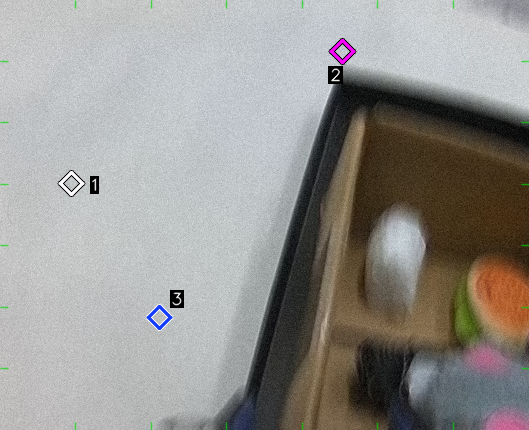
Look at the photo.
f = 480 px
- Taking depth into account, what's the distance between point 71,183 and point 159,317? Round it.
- 14 cm
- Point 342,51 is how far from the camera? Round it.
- 47 cm
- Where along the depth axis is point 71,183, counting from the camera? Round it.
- 34 cm
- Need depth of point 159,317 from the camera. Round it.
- 27 cm
